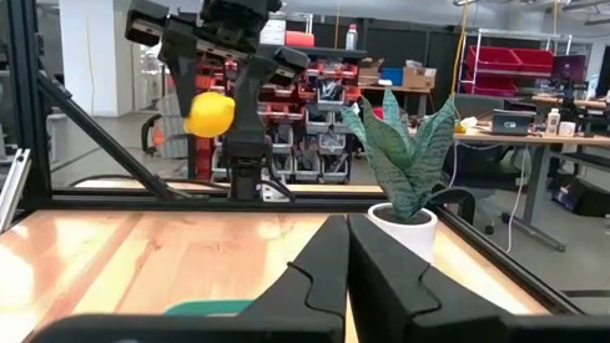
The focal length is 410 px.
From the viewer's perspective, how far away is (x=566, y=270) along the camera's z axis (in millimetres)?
2402

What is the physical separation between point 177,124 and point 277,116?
2.675ft

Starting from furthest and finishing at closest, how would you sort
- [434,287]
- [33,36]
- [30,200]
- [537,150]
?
[537,150] → [30,200] → [33,36] → [434,287]

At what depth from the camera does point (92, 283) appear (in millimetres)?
482

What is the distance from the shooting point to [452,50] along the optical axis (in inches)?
184.86

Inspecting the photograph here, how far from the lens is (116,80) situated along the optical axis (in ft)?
17.049

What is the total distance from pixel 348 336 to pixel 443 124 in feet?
0.856

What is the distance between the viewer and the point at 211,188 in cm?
80.7

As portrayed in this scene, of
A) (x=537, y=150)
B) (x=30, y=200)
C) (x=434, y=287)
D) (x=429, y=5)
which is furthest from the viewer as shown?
(x=429, y=5)

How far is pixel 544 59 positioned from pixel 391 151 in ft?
15.697

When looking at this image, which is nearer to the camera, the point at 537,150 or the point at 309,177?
the point at 309,177

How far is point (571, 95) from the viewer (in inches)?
132.55

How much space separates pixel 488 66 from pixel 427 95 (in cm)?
72.0

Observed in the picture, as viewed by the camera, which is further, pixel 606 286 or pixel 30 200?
pixel 606 286

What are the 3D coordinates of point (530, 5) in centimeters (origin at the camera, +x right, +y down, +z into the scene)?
(280.5, -206.3, 492.6)

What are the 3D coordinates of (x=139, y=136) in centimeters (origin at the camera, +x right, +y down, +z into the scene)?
(-190.1, -40.3, 460.9)

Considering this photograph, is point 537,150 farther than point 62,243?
Yes

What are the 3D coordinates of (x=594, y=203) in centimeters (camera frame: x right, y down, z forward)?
(239.3, 26.6, 331.9)

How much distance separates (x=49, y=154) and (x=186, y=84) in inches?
18.39

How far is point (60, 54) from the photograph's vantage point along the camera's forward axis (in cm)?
506.6

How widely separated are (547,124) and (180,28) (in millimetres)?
2891

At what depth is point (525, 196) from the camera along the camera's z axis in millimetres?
3196

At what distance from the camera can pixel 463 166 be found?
9.372 ft
